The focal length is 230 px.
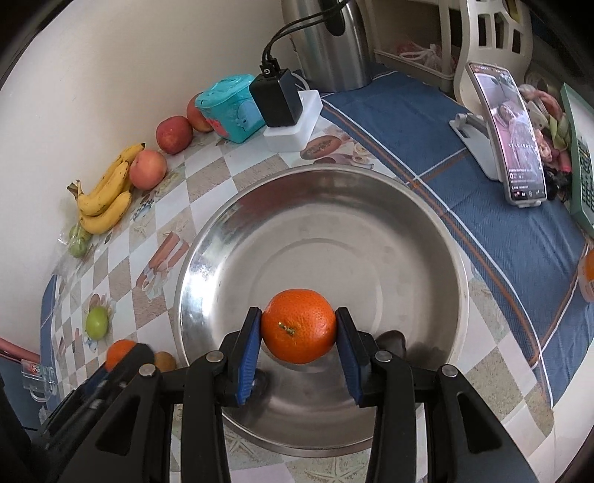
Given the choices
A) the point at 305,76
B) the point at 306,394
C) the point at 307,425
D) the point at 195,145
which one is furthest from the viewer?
the point at 195,145

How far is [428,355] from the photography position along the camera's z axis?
0.422ft

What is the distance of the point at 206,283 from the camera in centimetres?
20.3

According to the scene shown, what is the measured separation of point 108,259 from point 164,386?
1.206 feet

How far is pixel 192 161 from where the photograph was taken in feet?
1.05

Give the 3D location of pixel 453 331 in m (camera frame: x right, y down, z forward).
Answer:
(0.102, 0.049, 0.115)

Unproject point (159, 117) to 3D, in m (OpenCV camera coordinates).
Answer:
(-0.283, -0.285, 0.344)

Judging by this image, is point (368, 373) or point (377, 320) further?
point (377, 320)

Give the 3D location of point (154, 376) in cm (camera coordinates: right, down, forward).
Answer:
(-5.0, 4.3, 6.1)

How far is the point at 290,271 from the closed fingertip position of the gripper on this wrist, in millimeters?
73

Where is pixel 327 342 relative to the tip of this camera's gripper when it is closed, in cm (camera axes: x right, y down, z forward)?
(1.4, 0.4, -2.8)

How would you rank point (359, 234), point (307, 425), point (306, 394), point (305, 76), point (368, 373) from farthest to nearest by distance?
point (305, 76) > point (359, 234) > point (306, 394) > point (307, 425) > point (368, 373)

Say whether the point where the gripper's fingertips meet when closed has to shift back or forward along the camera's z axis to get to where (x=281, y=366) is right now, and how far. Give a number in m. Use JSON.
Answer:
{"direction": "forward", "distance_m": 0.038}

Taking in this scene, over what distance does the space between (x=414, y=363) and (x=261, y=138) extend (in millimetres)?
322

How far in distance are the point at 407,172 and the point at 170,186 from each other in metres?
0.33

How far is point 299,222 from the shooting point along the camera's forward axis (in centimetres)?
21.3

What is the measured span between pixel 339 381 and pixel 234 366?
111 mm

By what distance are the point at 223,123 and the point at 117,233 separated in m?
0.27

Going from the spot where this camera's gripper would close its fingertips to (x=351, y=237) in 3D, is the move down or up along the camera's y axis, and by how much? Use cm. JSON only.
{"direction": "up", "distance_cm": 5.2}

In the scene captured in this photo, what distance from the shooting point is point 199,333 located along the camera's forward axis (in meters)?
0.18

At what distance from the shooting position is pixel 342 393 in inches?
5.73

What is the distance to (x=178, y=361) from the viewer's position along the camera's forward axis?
7.62 inches

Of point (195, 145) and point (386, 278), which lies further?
point (195, 145)

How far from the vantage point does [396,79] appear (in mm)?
284

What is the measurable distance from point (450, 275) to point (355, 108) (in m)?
0.26

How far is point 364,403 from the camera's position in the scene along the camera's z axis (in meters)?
0.06

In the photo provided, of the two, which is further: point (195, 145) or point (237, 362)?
point (195, 145)
